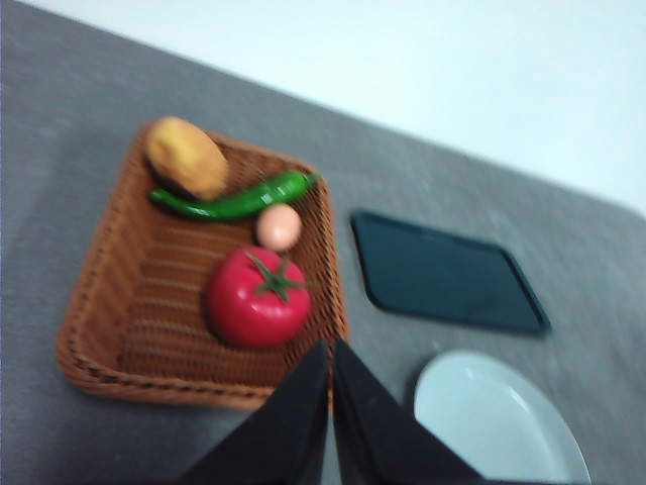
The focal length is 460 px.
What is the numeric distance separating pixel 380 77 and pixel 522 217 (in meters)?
0.345

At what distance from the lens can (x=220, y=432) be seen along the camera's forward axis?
0.335 meters

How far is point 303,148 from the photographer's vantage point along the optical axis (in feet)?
2.143

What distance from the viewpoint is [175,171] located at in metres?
0.403

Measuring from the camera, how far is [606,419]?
0.527 meters

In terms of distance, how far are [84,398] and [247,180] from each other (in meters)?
0.266

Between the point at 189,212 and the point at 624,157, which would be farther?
the point at 624,157

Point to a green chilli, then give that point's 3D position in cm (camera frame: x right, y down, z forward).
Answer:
(237, 200), at (-9.3, -4.3, 46.0)

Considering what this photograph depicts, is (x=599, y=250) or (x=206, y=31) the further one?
(x=599, y=250)

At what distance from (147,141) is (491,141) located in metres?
0.688

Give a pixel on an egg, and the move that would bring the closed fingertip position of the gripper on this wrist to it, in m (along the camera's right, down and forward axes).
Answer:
(278, 227), offset (-0.052, -0.044, 0.320)

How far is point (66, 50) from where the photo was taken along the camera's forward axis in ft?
1.892

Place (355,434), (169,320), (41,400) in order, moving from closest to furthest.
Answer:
(355,434) → (41,400) → (169,320)

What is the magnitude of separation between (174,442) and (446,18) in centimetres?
68.5

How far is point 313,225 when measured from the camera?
18.03 inches

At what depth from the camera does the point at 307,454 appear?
8.6 cm

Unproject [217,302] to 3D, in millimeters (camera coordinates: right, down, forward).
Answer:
(-86, 45, 348)

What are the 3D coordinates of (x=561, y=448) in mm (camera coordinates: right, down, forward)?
(227, 202, 453)

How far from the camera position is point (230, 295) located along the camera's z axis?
342 millimetres

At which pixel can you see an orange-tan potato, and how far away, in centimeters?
(187, 156), 39.8 centimeters
